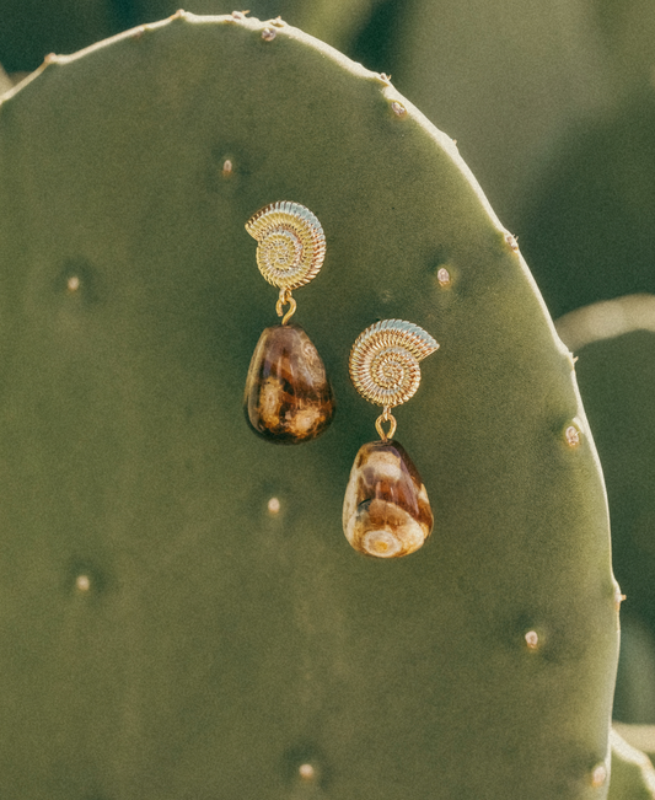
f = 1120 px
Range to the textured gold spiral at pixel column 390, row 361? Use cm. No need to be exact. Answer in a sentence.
The textured gold spiral at pixel column 390, row 361 appears at a camera distance of 18 centimeters.
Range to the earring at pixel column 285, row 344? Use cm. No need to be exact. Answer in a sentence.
The earring at pixel column 285, row 344 appears at a camera distance of 19 centimeters.
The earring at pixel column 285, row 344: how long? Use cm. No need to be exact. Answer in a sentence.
Tip to tip, the earring at pixel column 285, row 344 measures about 4 centimeters.
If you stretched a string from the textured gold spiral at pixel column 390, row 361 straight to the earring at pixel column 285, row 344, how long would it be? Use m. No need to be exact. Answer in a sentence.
The Euclidean distance from the textured gold spiral at pixel column 390, row 361 to the earring at pixel column 285, row 344 measures 0.02 meters.
